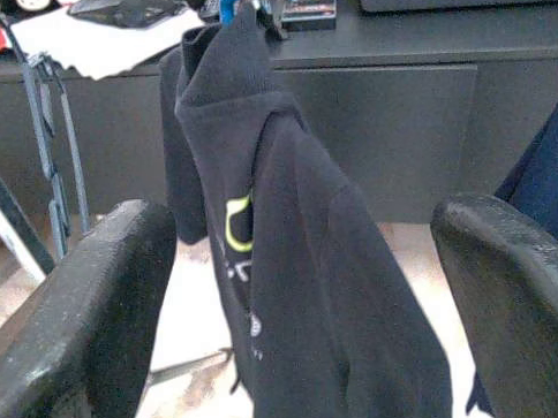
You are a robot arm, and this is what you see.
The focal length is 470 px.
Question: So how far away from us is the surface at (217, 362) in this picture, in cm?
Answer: ~93.9 cm

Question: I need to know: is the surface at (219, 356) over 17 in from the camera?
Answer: Yes

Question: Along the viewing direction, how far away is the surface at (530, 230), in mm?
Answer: ~78 mm

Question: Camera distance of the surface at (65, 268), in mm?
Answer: ~69 mm

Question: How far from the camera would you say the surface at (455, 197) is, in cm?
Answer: ~9.9 cm

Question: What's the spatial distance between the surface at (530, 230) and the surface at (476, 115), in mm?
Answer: ~676 mm

